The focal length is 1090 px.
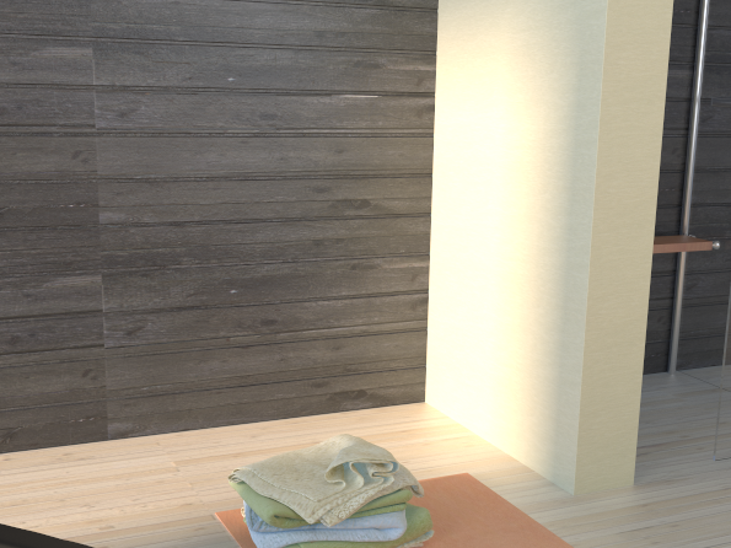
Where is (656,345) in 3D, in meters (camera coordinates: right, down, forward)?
(1.09, 0.27, 3.99)

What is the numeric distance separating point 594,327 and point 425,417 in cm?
87

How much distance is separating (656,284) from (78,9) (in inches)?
86.2

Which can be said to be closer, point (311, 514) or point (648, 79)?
point (311, 514)

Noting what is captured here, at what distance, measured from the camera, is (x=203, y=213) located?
10.5 feet

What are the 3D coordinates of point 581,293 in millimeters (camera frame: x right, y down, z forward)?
(554, 49, 2763)

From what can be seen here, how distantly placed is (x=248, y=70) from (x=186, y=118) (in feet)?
0.75

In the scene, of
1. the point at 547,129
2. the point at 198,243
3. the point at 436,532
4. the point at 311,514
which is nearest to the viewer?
the point at 311,514

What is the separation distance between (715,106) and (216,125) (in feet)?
5.59

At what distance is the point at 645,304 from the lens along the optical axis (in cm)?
282

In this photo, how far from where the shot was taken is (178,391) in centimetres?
329

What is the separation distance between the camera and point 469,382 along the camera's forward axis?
3341 mm

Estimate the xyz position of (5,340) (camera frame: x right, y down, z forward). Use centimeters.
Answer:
(-99, 19, 306)

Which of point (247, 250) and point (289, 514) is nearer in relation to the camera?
point (289, 514)

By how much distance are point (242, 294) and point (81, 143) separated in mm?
634

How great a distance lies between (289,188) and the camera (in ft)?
10.8

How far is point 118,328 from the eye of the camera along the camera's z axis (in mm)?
3177

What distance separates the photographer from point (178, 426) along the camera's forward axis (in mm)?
3302

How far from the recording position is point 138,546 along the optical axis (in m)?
2.52

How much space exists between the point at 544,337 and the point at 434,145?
83cm

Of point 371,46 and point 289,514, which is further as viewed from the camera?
point 371,46

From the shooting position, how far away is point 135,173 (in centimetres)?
312

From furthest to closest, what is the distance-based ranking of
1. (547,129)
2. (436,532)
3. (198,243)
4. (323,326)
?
(323,326) → (198,243) → (547,129) → (436,532)
